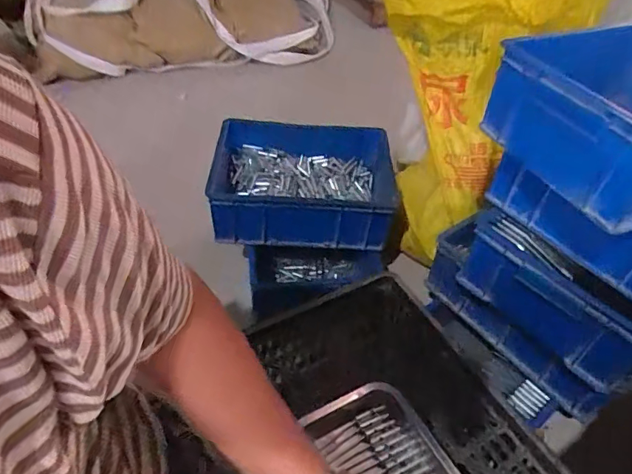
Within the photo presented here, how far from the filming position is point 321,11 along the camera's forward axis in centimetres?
249.9

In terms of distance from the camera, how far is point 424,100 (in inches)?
39.84

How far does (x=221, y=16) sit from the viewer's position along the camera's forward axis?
2.22 m

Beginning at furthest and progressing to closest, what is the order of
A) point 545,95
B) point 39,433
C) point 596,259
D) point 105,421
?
point 596,259
point 545,95
point 105,421
point 39,433

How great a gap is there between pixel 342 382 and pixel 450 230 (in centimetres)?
38.3

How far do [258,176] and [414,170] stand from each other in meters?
0.46

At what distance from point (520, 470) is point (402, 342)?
0.818 ft

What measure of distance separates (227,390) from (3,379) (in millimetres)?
196

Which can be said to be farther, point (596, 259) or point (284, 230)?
point (284, 230)

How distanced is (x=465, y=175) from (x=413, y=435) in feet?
1.93

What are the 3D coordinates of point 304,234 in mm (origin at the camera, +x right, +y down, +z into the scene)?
(-26, -6, 1062)

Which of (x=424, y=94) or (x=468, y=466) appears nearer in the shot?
(x=468, y=466)

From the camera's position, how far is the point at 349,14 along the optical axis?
260.1 centimetres

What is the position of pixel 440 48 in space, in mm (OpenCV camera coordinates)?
(248, -376, 924)

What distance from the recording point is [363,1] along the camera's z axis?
2422 millimetres

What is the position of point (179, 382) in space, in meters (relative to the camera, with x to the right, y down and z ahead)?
(-0.116, 0.123, 0.392)

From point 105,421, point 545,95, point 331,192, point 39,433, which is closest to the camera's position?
point 39,433

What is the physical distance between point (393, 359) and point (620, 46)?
580 millimetres

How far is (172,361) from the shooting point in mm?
395

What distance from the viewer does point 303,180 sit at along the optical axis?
117.6 cm

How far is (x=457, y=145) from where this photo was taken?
1.03 meters

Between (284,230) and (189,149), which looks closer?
(284,230)

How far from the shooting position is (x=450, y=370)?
0.76 meters
